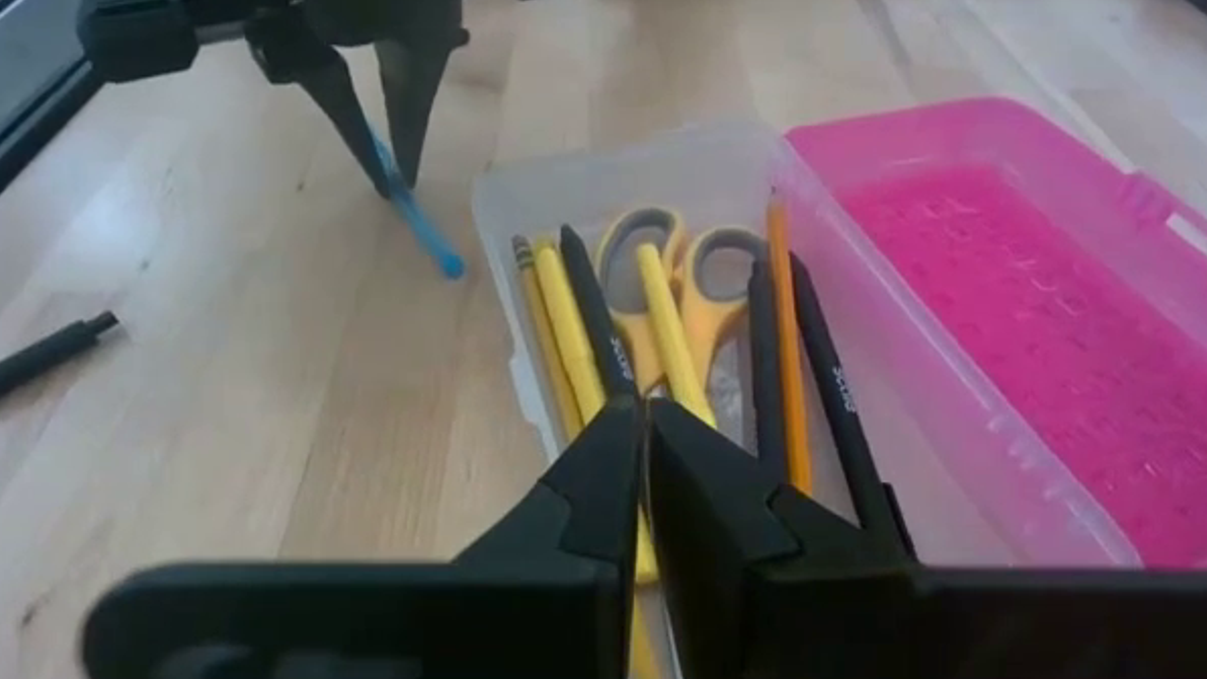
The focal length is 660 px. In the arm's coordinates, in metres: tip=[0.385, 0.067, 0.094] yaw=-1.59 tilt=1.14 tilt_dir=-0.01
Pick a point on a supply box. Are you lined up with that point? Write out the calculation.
Supply box: at (991, 311)
Where the gripper would land if lowered vertically: (624, 650)
Offset right in the picture ≈ 0.154 m
Offset up in the picture ≈ 0.128 m
Picture right, in the arm's axes = (cos(yaw), sin(yaw)) = (cos(-1.59), sin(-1.59)) = (-0.019, -1.000)
Picture up, in the arm's axes = (-sin(yaw), cos(yaw)) = (1.000, -0.019)
Move = offset right * picture right + offset up * picture up = 0.154 * (-0.019, -1.000) + 0.128 * (1.000, -0.019) = (0.125, -0.156) m
New position = tip + move = (0.385, 0.067) + (0.125, -0.156) = (0.510, -0.089) m
Distance to move = sqrt(0.125^2 + (-0.156)^2) = 0.200 m
Lined up (within 0.02 m)? 0.200 >= 0.02, so no
